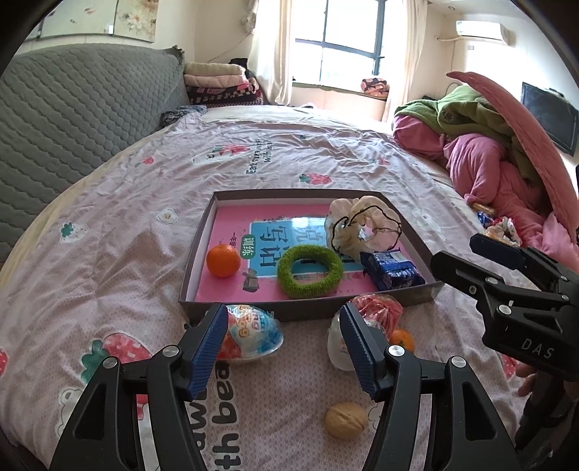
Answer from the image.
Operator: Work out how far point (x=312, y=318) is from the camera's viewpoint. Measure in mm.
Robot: Close to 219 millimetres.
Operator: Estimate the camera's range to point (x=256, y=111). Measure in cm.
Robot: I'd estimate 121.7 centimetres.
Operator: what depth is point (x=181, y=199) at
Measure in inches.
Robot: Its depth is about 14.5 inches.
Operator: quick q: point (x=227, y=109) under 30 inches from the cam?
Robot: Nope
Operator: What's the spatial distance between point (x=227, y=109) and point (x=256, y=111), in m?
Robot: About 0.243 metres, straight-line.
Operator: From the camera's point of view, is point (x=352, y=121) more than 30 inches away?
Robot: Yep
